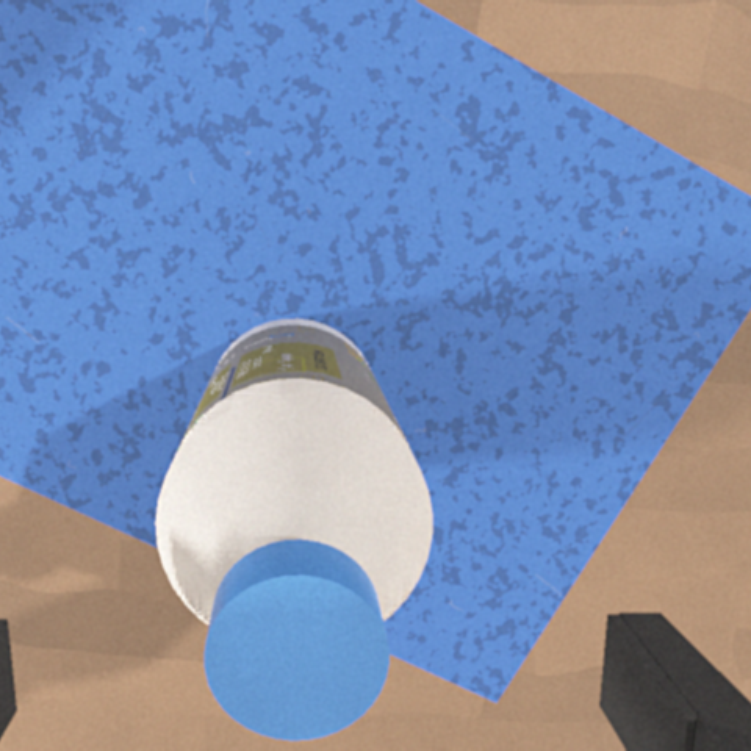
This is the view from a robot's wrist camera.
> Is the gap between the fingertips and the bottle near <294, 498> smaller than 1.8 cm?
no
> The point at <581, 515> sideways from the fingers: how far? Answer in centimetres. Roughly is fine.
right 11
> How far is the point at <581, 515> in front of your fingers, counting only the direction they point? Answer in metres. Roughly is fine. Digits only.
0.15
